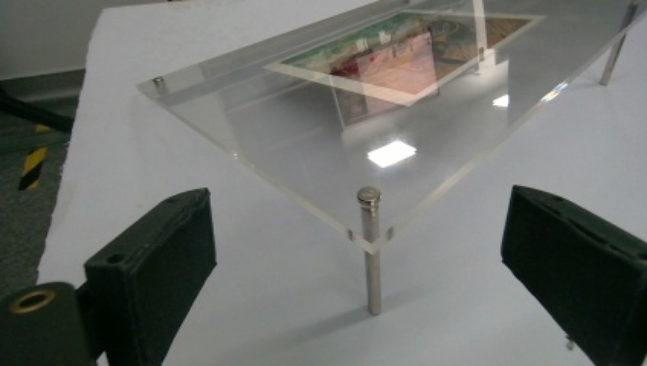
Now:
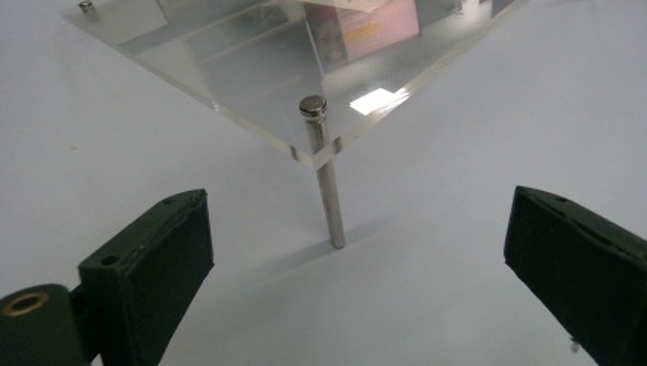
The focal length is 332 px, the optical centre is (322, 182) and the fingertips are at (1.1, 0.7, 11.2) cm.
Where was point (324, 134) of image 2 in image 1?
[376, 219]
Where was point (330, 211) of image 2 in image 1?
[371, 282]
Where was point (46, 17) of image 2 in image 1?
[124, 88]
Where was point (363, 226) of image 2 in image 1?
[399, 294]
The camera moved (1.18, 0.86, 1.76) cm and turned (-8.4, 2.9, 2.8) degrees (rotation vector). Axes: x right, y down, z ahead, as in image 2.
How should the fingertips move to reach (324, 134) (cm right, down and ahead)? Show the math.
Match in image 1: (376, 219)
Lens distortion: small
Corrected for the turn = (376, 219) rotated by (8.4, -2.9, -2.8) degrees = (359, 168)
Shift in x = 359 - 324 = 35 px
Pixels from centre = 359 - 322 = 37 px
Depth = (focal length × move right - pixels from centre × move ahead) / shift = (332 × 1.18 - 37 × 1.76) / 35 = (391.76 - 65.12) / 35 = 326.64 / 35 = 9.3 cm
Right of the camera = (x - centre x) × depth / focal length = (324 - 322) × 9.3 / 332 = 0.1 cm
Down from the camera = (y - centre y) × depth / focal length = (134 - 182) × 9.3 / 332 = -1.3 cm
From the fingertips = (right, down, depth) - fingertips = (0.1, -1.3, 9.3) - (1.1, 0.7, 11.2) = (-1.0, -2.0, -1.9) cm
Would the fingertips close on that exact spot? no
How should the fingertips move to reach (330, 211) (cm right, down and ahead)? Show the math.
Match in image 1: (371, 282)
Lens distortion: small
Corrected for the turn = (371, 282) rotated by (8.4, -2.9, -2.8) degrees = (356, 228)
Shift in x = 356 - 330 = 26 px
Pixels from centre = 356 - 322 = 34 px
Depth = (focal length × move right - pixels from centre × move ahead) / shift = (332 × 1.18 - 34 × 1.76) / 26 = (391.76 - 59.84) / 26 = 331.92 / 26 = 12.8 cm
Right of the camera = (x - centre x) × depth / focal length = (330 - 322) × 12.8 / 332 = 0.3 cm
Down from the camera = (y - centre y) × depth / focal length = (211 - 182) × 12.8 / 332 = 1.1 cm
From the fingertips = (right, down, depth) - fingertips = (0.3, 1.1, 12.8) - (1.1, 0.7, 11.2) = (-0.8, 0.4, 1.6) cm
Would the fingertips close on that exact spot? maybe
